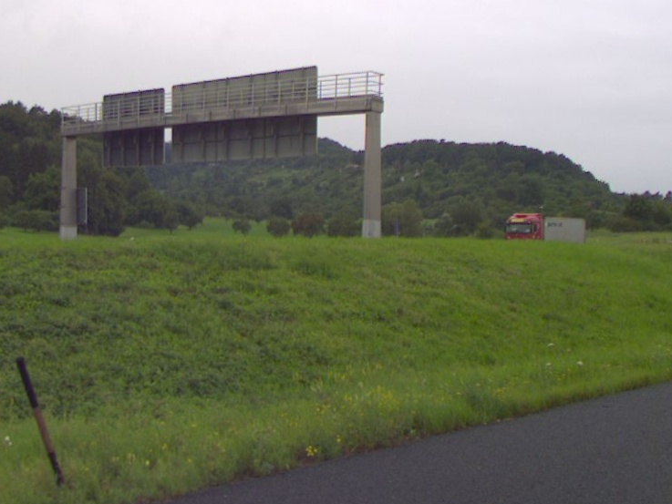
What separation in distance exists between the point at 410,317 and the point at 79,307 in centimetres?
695

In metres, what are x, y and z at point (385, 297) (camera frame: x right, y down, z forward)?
(0.87, 0.83, 17.78)

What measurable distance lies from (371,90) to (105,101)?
1776 centimetres

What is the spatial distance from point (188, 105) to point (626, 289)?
27.2 meters

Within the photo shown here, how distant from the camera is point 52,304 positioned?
11823mm

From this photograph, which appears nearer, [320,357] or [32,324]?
[32,324]

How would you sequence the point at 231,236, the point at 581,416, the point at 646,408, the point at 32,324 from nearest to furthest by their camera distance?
the point at 581,416, the point at 646,408, the point at 32,324, the point at 231,236

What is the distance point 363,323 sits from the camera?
15236 mm

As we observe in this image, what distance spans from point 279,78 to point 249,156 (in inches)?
151

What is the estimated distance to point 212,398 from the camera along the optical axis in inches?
400

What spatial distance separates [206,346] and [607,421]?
5.01 meters

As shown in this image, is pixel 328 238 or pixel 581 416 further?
pixel 328 238

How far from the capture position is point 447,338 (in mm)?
16147

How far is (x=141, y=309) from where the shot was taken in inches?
488

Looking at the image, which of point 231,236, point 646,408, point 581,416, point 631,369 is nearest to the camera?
point 581,416

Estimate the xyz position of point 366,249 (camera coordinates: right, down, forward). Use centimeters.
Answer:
(65, -7, 2260)

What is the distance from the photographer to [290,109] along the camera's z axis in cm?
4209

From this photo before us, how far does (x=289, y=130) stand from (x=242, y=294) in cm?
2950

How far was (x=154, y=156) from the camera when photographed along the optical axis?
48265 millimetres

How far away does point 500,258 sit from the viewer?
26.1 m

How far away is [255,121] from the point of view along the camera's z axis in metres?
44.8

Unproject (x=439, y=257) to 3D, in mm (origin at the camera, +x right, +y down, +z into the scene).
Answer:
(2575, 129, 24822)
